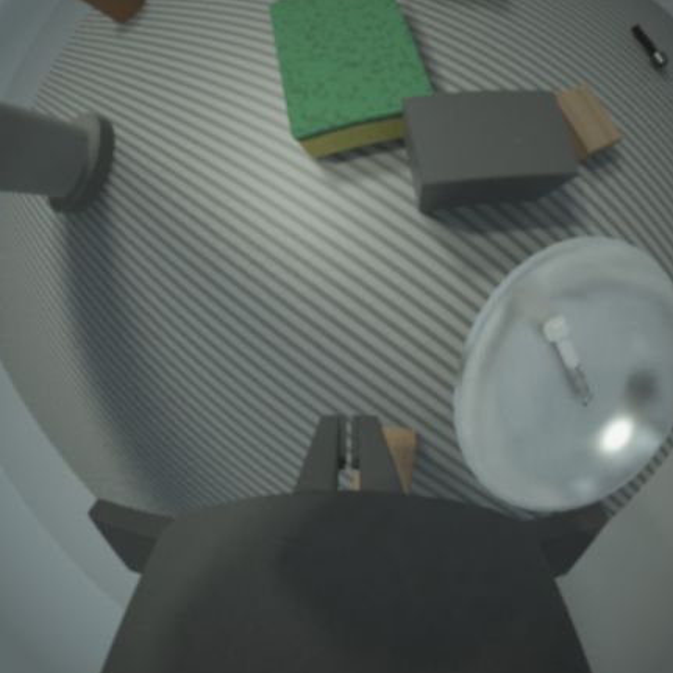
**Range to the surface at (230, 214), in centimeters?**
Approx. 18.3 centimeters.

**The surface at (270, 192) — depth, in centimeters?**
Approx. 17.5 centimeters.

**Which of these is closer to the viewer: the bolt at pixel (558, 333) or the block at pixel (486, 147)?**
The block.

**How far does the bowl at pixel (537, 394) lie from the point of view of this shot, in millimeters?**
Approx. 158 millimeters.

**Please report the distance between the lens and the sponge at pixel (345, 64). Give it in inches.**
Approx. 4.9 inches.

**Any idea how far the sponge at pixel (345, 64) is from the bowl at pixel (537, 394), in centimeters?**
Approx. 20.0 centimeters.

